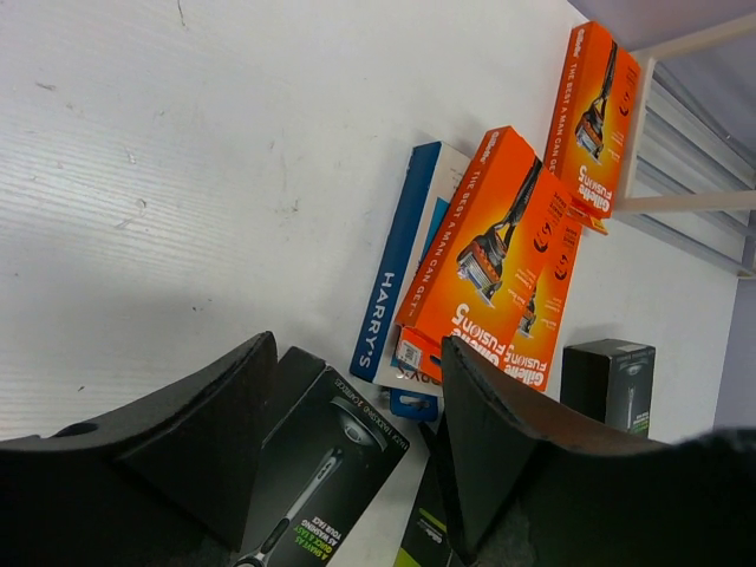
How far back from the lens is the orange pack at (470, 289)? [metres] I'd say 0.345 m.
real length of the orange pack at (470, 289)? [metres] Estimated 0.194 m.
